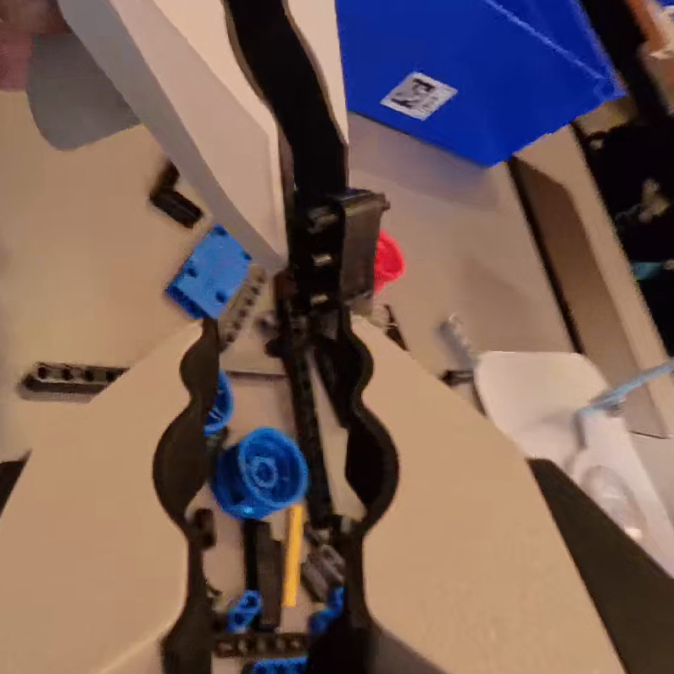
The distance from the camera to point <420, 436> is 9.9 centimetres.
Measured in 3D, the distance from point <425, 483> to point <310, 164> is 8.7 centimetres.
Relative to the camera, point <620, 102> sits at a depth of 339.1 centimetres.
In this image, the depth of point <113, 597> is roughly 7.0 centimetres.
